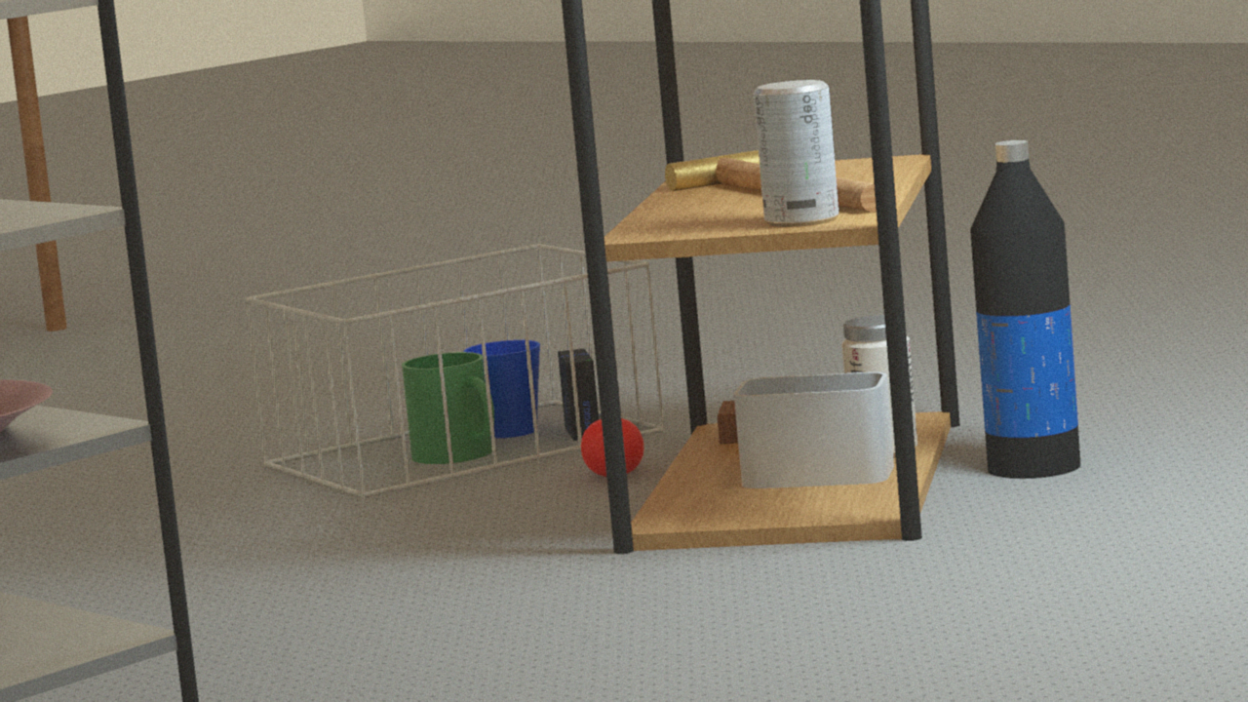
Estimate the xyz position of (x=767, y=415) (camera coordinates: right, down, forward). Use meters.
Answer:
(0.134, 0.060, 3.001)

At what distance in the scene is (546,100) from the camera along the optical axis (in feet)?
21.782

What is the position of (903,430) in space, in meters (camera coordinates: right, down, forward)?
(0.243, 0.069, 2.817)

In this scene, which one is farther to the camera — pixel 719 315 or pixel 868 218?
pixel 719 315

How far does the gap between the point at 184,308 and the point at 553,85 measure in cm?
257.3

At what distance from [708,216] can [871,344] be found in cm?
23.1

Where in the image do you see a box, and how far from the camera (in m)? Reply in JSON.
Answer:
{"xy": [582, 389], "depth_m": 3.363}

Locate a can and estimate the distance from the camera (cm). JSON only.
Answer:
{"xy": [796, 153], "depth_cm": 282.2}

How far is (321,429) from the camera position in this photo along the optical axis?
355.1 cm

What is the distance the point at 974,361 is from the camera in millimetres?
3589

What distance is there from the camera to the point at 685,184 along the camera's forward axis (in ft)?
10.263

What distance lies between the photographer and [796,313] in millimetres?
3982

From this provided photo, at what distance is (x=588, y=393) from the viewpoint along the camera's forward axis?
336.5 cm

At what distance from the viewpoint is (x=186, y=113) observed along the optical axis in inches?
277.97

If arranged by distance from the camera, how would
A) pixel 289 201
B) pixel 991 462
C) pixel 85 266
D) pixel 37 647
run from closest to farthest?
pixel 37 647 < pixel 991 462 < pixel 85 266 < pixel 289 201

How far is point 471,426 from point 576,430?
0.118 meters

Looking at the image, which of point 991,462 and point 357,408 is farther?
point 357,408

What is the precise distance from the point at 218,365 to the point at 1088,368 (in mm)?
1123

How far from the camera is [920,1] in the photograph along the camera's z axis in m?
3.188
